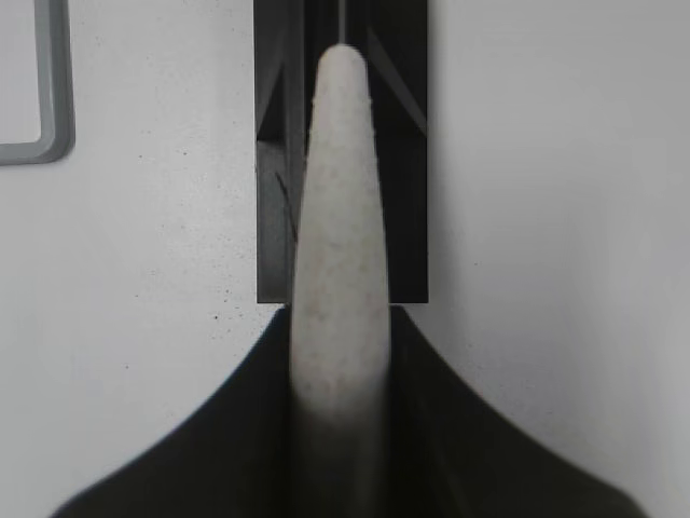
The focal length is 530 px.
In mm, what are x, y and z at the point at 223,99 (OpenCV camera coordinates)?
(-57, -64, 244)

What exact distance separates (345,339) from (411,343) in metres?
0.01

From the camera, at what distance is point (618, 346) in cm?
24.3

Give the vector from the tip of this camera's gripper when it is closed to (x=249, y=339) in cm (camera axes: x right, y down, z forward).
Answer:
(-4.4, 2.1, 12.6)

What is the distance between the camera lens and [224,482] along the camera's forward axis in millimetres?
61

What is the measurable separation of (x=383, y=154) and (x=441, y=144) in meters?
0.03

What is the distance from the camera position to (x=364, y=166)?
0.10 metres

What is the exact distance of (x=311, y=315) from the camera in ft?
0.31

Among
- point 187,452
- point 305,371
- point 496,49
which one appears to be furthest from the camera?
point 496,49

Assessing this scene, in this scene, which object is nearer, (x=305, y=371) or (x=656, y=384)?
(x=305, y=371)

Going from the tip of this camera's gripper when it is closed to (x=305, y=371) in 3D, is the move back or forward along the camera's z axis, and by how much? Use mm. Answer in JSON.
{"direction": "back", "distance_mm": 30}

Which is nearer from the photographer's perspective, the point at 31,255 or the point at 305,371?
the point at 305,371

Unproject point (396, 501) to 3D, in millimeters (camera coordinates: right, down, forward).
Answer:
(8, 44, 90)

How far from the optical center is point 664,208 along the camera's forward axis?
24.0cm

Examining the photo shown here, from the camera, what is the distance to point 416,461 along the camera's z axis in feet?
0.24

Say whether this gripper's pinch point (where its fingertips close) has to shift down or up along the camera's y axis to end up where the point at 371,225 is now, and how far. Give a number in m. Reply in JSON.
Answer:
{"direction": "up", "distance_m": 0.028}

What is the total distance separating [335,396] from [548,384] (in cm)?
18.7

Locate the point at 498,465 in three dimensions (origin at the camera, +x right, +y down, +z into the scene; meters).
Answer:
(0.018, 0.027, 0.064)

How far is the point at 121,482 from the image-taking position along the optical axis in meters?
0.06

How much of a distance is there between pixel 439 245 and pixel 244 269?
9.1cm

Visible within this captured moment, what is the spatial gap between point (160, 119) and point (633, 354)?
0.793 feet

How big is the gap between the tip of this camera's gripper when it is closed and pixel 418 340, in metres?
0.03

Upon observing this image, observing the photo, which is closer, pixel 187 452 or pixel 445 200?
pixel 187 452

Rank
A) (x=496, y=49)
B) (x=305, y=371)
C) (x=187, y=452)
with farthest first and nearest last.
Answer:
(x=496, y=49), (x=305, y=371), (x=187, y=452)

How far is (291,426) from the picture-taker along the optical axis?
0.298ft

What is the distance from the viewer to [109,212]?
0.25 meters
